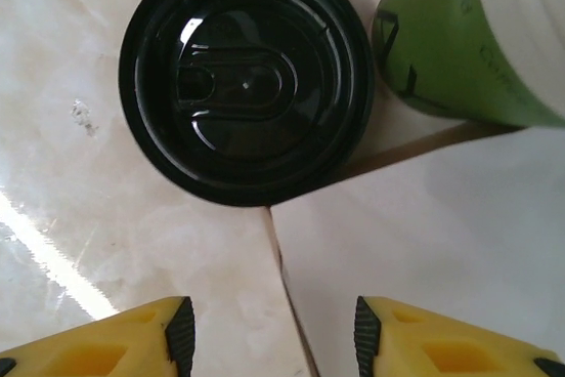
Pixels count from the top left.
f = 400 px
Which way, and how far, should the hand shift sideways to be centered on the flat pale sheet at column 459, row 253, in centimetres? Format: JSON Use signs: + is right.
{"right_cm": 9.1}
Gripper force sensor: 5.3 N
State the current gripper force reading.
5.3 N
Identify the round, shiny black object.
A black lid
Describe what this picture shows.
Two yellow gripper fingers with black ridged tips point toward a round black lid and a green and white object, with a flat pale sheet lying on a glossy marbled surface.
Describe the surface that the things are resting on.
A pale, glossy, marbled surface
